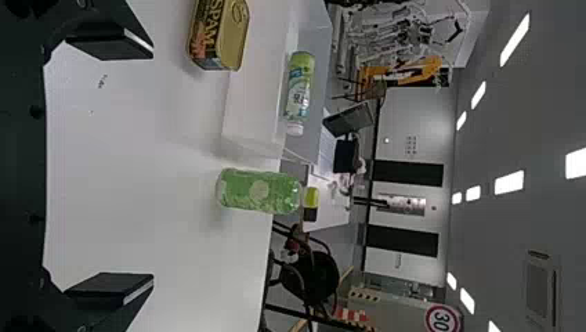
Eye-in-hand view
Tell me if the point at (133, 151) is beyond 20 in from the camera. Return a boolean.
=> false
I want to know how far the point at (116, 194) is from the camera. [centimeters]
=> 29.7 cm or so.
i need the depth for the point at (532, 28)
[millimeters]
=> Looks like 4293 mm.
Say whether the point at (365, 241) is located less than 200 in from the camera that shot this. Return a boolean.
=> false
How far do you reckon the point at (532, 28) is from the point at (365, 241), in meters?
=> Around 5.703 m.
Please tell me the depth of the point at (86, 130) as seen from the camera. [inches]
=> I'd say 10.4 in.
